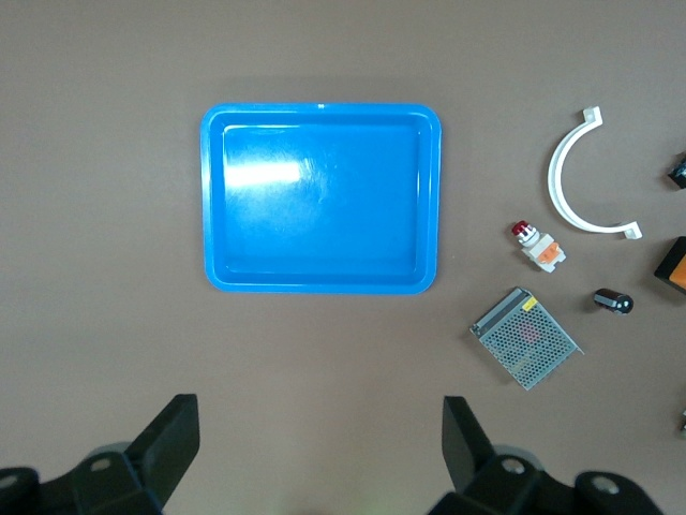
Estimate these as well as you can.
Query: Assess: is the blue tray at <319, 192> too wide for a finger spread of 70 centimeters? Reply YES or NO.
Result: NO
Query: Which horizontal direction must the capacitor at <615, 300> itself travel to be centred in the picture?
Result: left
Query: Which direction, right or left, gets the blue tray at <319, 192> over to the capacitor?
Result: right
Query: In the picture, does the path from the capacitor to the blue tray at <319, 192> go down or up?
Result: up
